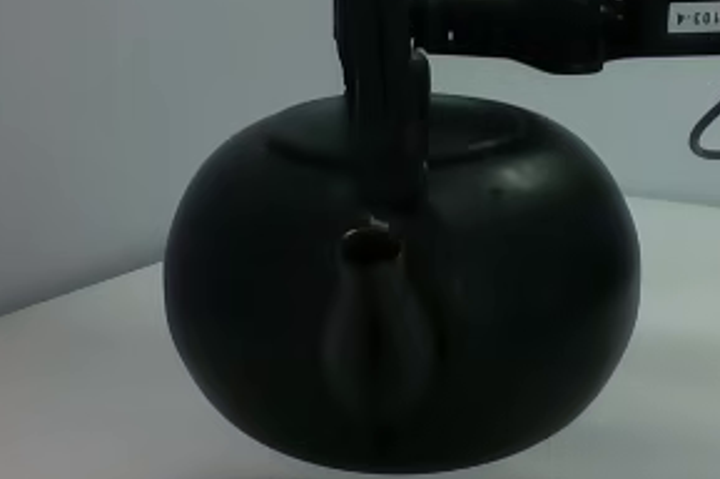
From this photo, how wide is the spout?
1) 25 millimeters 2) 14 millimeters
Answer:
1
Along its longest axis, how long is the spout?
1) 31 millimeters 2) 126 millimeters 3) 49 millimeters 4) 78 millimeters
Answer:
3
